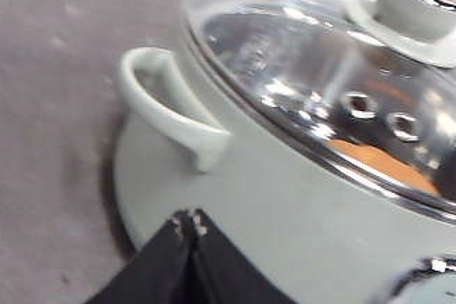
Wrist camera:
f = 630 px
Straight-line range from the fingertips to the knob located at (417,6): 23.5 cm.
